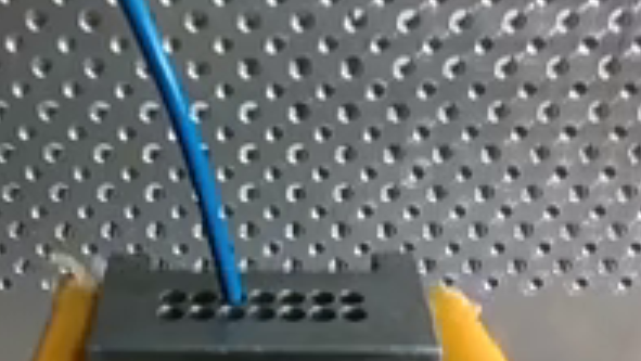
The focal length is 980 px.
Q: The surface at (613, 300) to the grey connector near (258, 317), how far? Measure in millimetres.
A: 374 mm
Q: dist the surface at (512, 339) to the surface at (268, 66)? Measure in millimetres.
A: 186 mm
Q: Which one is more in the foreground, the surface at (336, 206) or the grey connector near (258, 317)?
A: the grey connector near (258, 317)
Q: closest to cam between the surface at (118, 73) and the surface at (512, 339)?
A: the surface at (118, 73)
